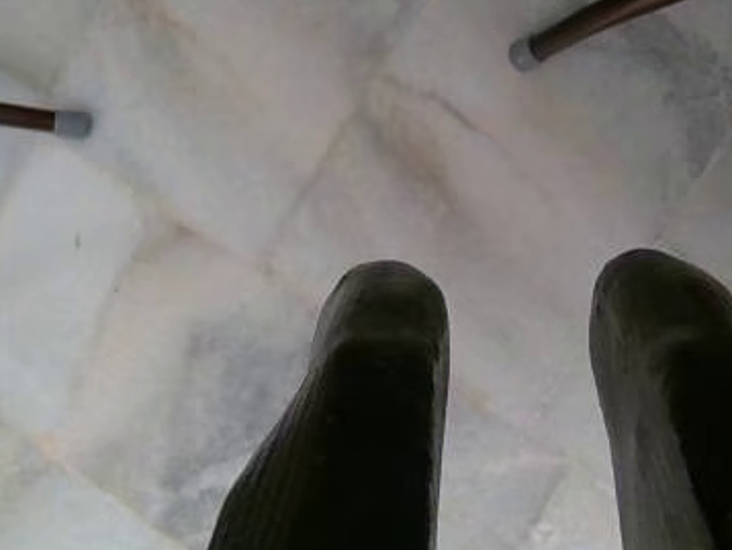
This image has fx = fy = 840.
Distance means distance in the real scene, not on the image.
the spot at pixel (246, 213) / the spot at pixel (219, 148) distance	6.4 cm
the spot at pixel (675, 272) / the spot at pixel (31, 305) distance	78.1 cm
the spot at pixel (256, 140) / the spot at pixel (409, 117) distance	13.9 cm
